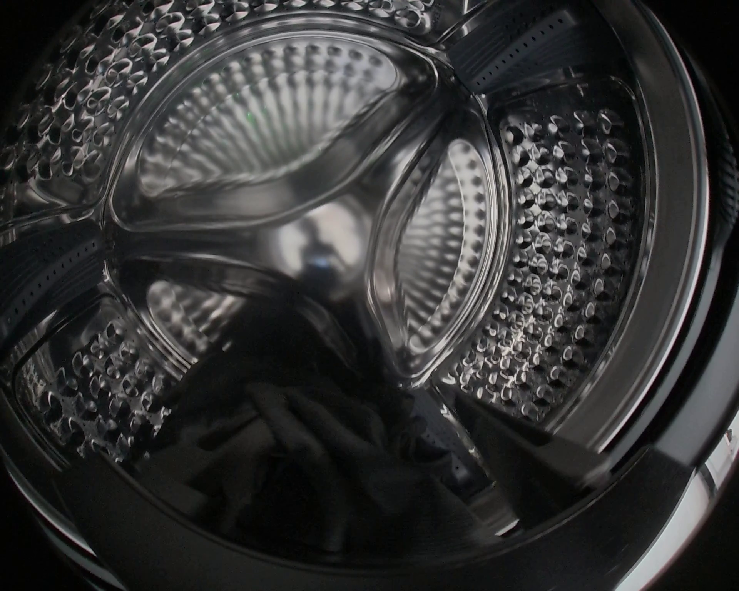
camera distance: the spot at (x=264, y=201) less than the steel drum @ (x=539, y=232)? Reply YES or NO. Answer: YES.
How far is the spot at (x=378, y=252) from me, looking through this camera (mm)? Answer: 183 mm.
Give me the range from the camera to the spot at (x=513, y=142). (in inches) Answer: 6.8 in.
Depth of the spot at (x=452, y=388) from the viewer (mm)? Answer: 267 mm.
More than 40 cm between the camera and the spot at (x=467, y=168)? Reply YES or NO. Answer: NO.
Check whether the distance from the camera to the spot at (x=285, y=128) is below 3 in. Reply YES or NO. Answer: NO.
